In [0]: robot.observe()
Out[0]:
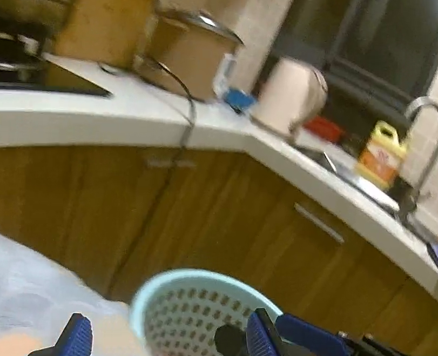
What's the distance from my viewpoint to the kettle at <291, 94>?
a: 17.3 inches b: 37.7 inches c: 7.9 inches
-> b: 37.7 inches
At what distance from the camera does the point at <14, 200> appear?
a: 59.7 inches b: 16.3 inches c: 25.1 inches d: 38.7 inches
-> b: 16.3 inches
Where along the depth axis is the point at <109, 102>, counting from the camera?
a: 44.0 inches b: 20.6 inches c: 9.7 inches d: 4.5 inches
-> b: 20.6 inches
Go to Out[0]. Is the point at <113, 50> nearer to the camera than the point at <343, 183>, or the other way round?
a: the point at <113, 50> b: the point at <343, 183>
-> b: the point at <343, 183>
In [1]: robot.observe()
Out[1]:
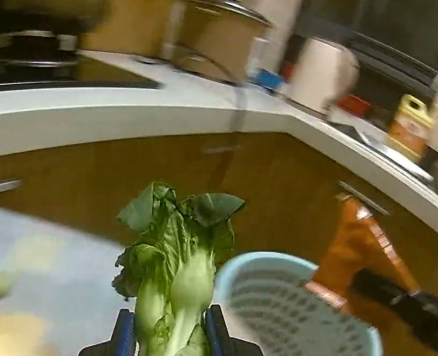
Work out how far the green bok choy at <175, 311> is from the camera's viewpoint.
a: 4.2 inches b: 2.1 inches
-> a: 4.2 inches
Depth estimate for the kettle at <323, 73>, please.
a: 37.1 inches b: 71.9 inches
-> a: 37.1 inches
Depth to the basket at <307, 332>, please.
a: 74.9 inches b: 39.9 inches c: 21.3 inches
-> c: 21.3 inches
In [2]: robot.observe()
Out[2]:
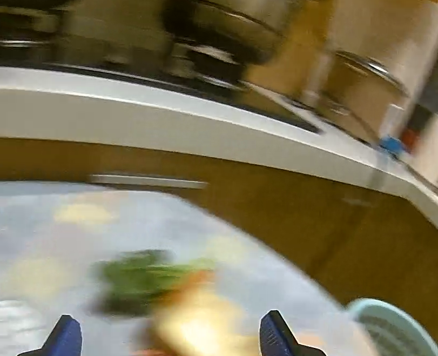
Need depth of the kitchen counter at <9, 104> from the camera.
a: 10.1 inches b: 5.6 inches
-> a: 10.1 inches
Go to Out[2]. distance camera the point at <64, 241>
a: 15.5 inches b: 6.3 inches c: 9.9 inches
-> c: 9.9 inches
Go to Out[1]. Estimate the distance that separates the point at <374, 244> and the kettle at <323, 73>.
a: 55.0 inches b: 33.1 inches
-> b: 33.1 inches
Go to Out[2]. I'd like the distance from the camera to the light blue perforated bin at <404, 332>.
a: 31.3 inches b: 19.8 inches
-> b: 19.8 inches
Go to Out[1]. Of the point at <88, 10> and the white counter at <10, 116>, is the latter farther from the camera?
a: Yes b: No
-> b: No
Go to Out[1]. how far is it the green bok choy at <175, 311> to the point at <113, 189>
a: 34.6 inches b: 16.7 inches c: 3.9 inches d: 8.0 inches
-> b: 16.7 inches
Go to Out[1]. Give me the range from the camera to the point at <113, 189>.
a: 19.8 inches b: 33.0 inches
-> a: 19.8 inches
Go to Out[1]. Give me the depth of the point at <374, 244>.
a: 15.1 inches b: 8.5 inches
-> b: 8.5 inches
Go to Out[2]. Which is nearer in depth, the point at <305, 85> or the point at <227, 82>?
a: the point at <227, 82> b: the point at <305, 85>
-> a: the point at <227, 82>
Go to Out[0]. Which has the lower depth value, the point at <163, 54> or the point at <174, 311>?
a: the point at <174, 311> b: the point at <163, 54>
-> a: the point at <174, 311>
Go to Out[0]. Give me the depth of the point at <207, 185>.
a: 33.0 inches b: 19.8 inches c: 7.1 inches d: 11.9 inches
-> a: 33.0 inches
